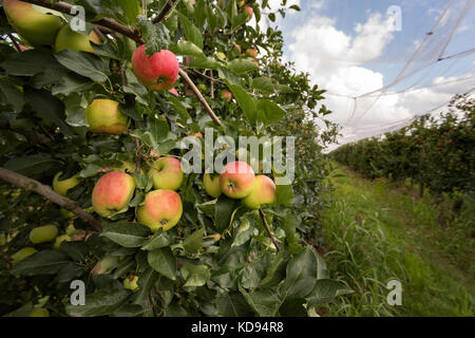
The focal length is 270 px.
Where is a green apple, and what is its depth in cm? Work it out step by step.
Pixel: (75, 40)
Edge pixels: (56, 38), (100, 42)
Span in pixels = √((100 − 56)² + (42 − 38)²) = 44 px
Actual span ≈ 6.4 cm
Depth = focal length × actual span / span in pixels = 270 × 6.4 / 44 = 39.3 cm
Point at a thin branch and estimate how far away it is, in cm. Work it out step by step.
Pixel: (200, 96)
Edge pixels: (179, 69), (220, 125)
Span in pixels = √((220 − 179)² + (125 − 69)²) = 69 px
Actual span ≈ 11.7 cm
Depth = focal length × actual span / span in pixels = 270 × 11.7 / 69 = 45.8 cm
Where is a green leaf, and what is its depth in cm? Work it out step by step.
Pixel: (99, 303)
Edge pixels: (67, 313), (130, 294)
Span in pixels = √((130 − 67)² + (313 − 294)²) = 66 px
Actual span ≈ 11.4 cm
Depth = focal length × actual span / span in pixels = 270 × 11.4 / 66 = 46.6 cm
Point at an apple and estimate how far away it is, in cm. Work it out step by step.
Pixel: (155, 68)
Edge pixels: (132, 58), (176, 77)
Span in pixels = √((176 − 132)² + (77 − 58)²) = 48 px
Actual span ≈ 7.2 cm
Depth = focal length × actual span / span in pixels = 270 × 7.2 / 48 = 40.5 cm
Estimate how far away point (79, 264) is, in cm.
61.8
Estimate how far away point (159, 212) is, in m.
0.437
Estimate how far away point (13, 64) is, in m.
0.378
